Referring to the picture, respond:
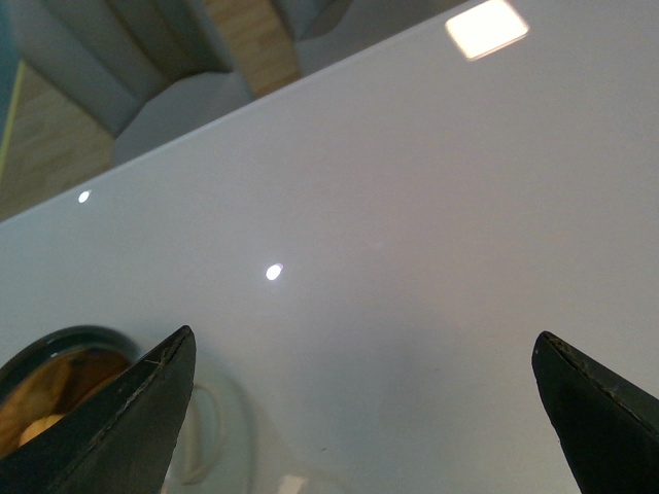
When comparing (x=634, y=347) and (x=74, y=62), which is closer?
(x=634, y=347)

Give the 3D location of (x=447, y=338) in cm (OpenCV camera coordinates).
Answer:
(11.3, 8.3, 39.4)

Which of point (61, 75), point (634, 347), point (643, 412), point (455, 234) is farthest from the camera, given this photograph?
point (61, 75)

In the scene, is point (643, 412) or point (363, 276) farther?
point (363, 276)

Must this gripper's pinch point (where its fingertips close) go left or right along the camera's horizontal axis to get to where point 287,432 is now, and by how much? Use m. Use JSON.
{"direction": "left", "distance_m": 0.049}

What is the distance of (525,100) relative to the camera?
19.97 inches

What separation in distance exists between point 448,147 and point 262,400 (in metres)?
0.369

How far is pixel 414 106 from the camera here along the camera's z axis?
0.560 m

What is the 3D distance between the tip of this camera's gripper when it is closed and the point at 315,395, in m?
0.335

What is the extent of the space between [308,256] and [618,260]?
0.319 meters

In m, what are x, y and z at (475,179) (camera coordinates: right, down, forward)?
(0.168, -0.084, 0.474)

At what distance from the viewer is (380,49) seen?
63.8cm

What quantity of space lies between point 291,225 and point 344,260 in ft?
0.314

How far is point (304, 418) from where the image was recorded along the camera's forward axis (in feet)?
1.332

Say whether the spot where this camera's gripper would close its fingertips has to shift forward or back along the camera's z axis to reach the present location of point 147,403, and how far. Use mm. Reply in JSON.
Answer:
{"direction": "back", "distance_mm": 23}

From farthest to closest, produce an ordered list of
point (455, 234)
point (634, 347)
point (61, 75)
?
point (61, 75), point (455, 234), point (634, 347)

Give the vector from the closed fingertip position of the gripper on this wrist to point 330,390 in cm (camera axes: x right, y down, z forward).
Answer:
(-0.8, 11.6, 30.9)

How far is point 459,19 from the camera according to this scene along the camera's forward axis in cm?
61.3

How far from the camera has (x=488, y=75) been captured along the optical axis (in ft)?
1.788

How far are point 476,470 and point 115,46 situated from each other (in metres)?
1.217

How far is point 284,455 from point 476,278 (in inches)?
10.13

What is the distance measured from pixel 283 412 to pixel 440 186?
306mm

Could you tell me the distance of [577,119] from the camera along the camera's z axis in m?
0.472

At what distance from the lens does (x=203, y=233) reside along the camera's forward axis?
57.5 cm

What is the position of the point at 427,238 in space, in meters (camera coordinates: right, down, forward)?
(0.108, -0.015, 0.452)

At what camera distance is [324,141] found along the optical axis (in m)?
0.584

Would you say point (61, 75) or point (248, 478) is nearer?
point (248, 478)
